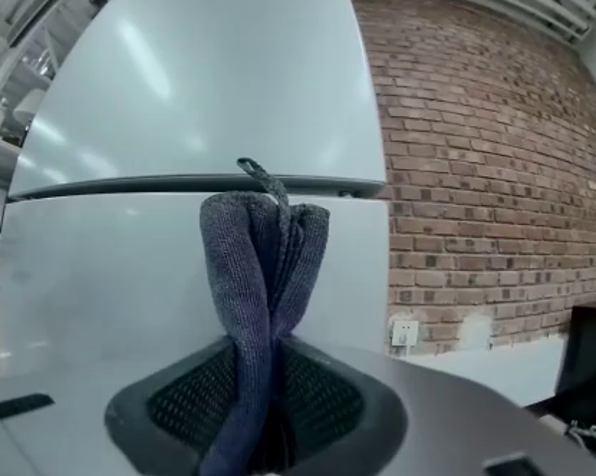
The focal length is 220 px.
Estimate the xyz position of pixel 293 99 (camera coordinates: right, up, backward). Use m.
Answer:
(0.000, 0.105, -0.148)

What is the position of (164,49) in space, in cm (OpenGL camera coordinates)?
(-14.0, 21.3, -16.5)

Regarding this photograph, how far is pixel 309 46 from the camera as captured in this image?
6.26 inches

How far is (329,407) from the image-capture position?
6.8cm

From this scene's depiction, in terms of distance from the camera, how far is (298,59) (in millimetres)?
156

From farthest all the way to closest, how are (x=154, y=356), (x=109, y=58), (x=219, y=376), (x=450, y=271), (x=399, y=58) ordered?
(x=399, y=58) → (x=450, y=271) → (x=109, y=58) → (x=154, y=356) → (x=219, y=376)

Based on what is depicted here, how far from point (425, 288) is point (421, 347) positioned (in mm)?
197

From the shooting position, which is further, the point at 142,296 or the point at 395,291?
the point at 395,291

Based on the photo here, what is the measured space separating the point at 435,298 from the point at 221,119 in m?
0.807

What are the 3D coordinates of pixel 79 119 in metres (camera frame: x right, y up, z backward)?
(-0.249, 0.140, -0.157)

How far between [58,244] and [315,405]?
251mm

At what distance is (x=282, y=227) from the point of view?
0.340 feet

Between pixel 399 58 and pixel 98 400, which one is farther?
pixel 399 58

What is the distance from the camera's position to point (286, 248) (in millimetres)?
104

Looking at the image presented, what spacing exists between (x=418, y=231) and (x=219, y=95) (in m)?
0.750

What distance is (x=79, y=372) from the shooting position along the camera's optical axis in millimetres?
119

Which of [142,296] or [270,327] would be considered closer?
[270,327]

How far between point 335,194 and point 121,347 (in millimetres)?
194

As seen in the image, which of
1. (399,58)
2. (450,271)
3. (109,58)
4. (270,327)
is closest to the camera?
(270,327)

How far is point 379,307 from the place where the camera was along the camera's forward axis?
0.421 feet

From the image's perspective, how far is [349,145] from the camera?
0.143m

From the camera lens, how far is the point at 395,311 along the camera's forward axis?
68.7 centimetres

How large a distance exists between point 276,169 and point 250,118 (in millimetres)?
49
